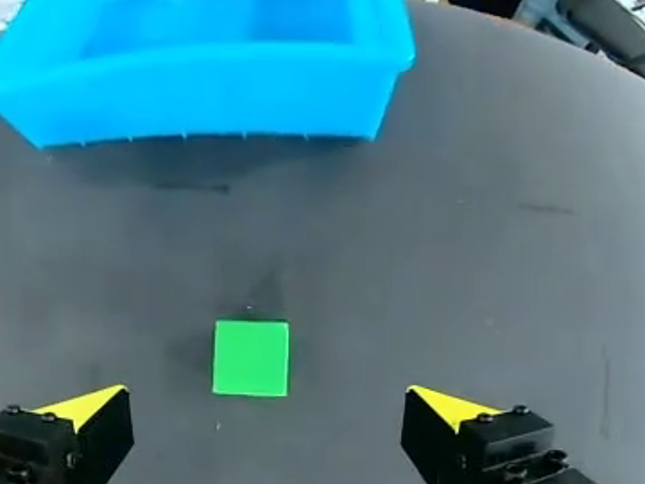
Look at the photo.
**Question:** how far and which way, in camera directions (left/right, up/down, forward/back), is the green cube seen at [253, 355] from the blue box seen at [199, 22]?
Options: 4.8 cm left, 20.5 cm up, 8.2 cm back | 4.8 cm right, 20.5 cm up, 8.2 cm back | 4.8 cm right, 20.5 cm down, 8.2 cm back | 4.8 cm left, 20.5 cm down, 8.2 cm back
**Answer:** 4.8 cm right, 20.5 cm down, 8.2 cm back

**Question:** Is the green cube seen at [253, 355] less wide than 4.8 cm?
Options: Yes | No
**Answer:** Yes

